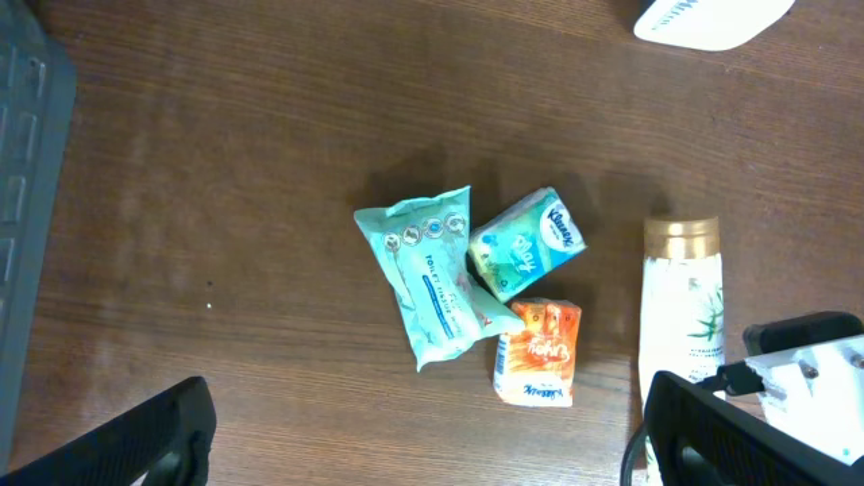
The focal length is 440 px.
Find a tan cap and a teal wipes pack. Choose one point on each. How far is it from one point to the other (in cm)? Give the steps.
Tan cap: pixel (679, 240), depth ≈ 31.1 cm
Teal wipes pack: pixel (415, 231), depth ≈ 29.3 cm
Offset in the image plane ≈ 18.8 cm
Depth offset = 31.1 − 29.3 = 1.8 cm
Straight-line distance = √(offset in the image plane² + depth offset²) = √(18.8² + 1.8²) = 18.9 cm
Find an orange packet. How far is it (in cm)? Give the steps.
Position in the image: (535, 363)
Edges: (531, 405), (542, 300)
Apparent size = √((542 − 531)² + (405 − 300)²) = 106 px
Real size ≈ 7.8 cm
Distance = focal length × real size / apparent size = 440 × 7.8 / 106 = 32.4 cm
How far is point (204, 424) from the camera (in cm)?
9.2
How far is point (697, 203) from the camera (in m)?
0.351
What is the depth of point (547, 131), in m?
0.335
